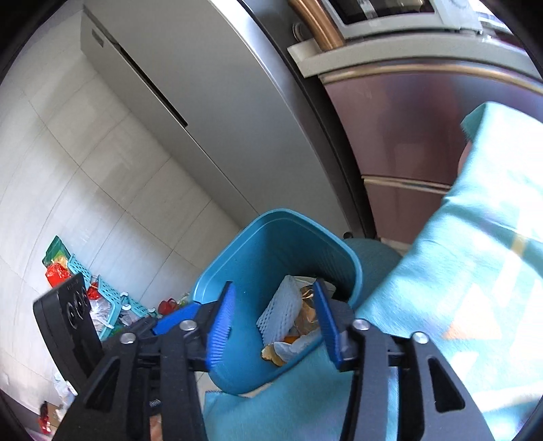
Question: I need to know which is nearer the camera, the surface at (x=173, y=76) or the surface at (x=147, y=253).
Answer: The surface at (x=173, y=76)

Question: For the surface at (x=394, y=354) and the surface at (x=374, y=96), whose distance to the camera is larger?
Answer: The surface at (x=374, y=96)

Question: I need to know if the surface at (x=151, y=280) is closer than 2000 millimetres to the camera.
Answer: Yes

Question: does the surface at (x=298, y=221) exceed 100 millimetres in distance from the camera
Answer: Yes

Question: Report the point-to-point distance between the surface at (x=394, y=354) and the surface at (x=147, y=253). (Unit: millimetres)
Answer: 1339 millimetres

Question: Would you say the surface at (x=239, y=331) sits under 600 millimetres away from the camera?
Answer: Yes

